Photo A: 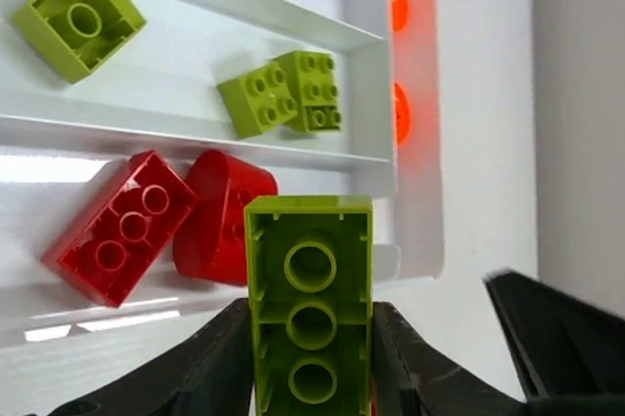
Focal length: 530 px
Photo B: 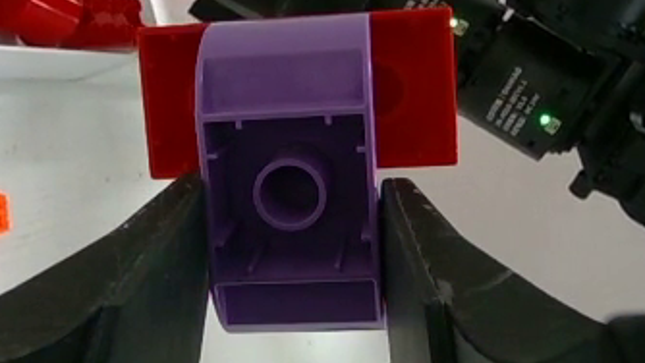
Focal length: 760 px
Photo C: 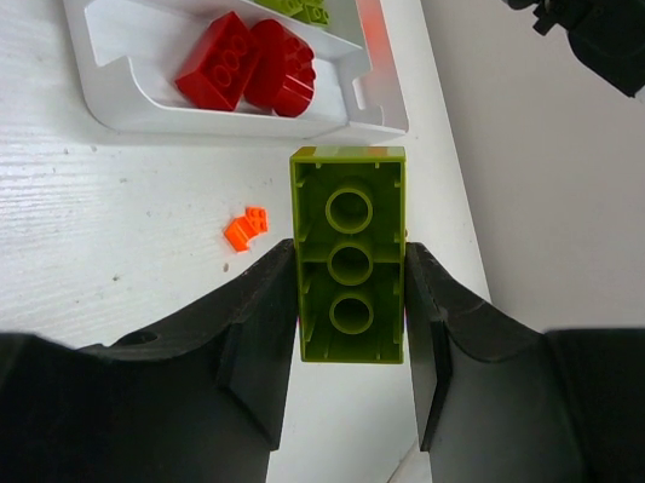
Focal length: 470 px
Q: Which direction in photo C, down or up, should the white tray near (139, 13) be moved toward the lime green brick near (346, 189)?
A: Down
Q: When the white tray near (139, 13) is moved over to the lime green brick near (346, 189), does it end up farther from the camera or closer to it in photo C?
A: Closer
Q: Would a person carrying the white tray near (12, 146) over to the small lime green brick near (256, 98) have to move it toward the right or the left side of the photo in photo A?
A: Right
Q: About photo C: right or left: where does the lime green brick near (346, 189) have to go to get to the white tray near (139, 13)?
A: Left
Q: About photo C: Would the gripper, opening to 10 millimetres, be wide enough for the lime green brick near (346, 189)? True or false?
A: False
